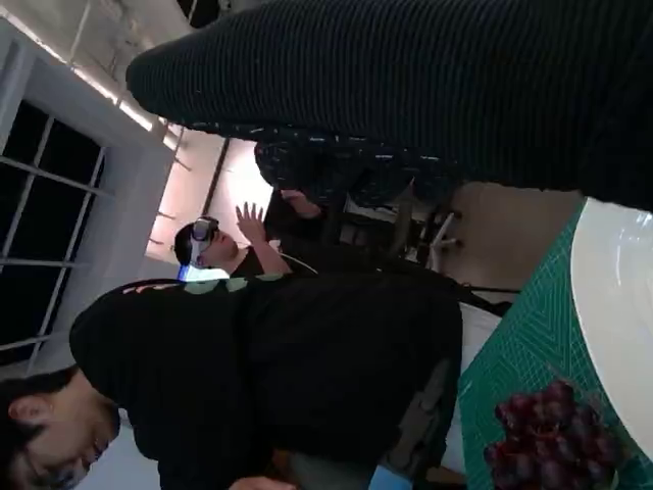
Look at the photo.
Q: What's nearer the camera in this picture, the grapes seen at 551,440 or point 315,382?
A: the grapes seen at 551,440
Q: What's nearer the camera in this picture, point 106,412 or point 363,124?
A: point 363,124
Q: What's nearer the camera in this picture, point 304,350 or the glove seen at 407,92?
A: the glove seen at 407,92
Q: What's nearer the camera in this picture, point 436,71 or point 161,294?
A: point 436,71
